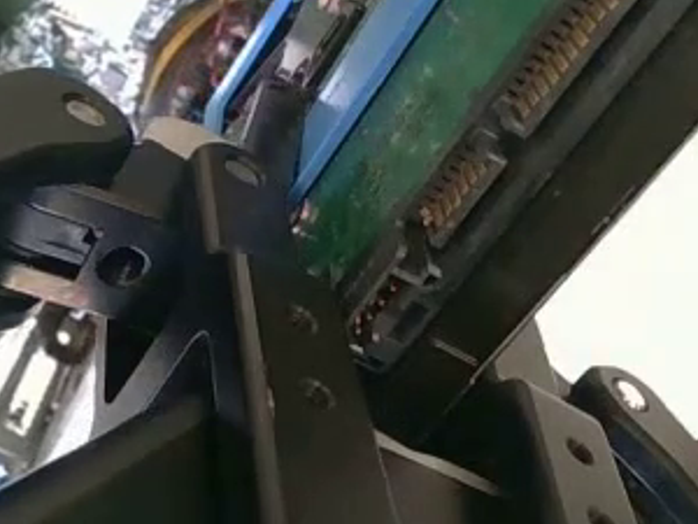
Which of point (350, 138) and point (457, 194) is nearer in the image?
point (457, 194)

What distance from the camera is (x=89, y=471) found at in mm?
75

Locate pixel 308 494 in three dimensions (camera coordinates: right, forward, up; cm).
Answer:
(-0.3, 7.5, -1.8)

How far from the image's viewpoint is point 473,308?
11.2 cm

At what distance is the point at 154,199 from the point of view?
0.374ft

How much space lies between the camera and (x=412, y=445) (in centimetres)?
12.0

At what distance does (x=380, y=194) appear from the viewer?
0.389ft

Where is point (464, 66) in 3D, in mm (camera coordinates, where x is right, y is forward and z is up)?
(14, 112, 24)

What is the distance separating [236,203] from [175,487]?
0.138ft

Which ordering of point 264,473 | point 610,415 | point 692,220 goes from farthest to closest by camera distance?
point 692,220 > point 610,415 > point 264,473

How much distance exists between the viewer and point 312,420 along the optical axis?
83 mm

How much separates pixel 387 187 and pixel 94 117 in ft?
0.123

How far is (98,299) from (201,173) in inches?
0.79

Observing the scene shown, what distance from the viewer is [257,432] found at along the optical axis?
0.258 feet

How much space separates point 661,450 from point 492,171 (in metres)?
0.042

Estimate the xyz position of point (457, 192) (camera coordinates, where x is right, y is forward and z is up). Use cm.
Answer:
(1.2, 10.8, 0.8)

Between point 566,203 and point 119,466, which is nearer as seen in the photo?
point 119,466

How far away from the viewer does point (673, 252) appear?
552 millimetres

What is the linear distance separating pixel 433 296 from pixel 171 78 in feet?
1.002

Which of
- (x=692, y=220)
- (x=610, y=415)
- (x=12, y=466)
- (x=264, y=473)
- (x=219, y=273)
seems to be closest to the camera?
(x=264, y=473)

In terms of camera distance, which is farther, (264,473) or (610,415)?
(610,415)

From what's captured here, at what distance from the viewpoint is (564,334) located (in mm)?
584

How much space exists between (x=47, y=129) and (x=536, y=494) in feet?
0.216
